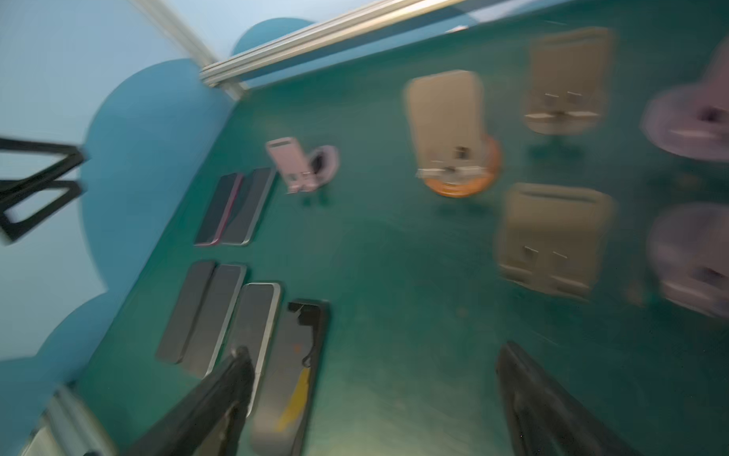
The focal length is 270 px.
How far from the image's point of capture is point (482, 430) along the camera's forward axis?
0.745 feet

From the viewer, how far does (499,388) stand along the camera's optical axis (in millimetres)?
232

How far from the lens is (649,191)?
23.0cm

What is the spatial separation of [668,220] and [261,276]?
0.461 metres

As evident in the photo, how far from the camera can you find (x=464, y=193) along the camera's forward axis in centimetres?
30.8

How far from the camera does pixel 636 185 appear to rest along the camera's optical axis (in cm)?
23.7

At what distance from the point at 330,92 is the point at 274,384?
1.574ft

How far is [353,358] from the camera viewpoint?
0.986ft

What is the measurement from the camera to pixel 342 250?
0.364 m

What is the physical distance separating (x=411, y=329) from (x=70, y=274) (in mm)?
651

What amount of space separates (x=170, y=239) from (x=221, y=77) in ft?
1.271

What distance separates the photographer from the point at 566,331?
0.736 ft

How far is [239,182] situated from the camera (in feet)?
1.787

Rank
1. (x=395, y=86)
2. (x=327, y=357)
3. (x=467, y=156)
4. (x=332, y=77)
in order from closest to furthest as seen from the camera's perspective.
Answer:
(x=467, y=156)
(x=327, y=357)
(x=395, y=86)
(x=332, y=77)

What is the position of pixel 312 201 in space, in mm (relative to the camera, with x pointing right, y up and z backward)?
(-83, 41, -430)

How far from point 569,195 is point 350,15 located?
1.495 feet

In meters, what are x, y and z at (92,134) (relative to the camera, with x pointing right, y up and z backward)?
(-0.534, 0.173, -0.524)

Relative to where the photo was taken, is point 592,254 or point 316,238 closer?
point 592,254

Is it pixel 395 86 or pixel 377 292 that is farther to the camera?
pixel 395 86

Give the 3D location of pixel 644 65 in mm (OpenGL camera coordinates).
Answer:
(304, 164, -270)

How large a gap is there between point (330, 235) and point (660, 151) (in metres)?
0.362

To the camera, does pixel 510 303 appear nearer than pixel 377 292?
Yes

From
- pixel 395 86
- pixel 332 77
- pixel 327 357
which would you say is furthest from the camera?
pixel 332 77
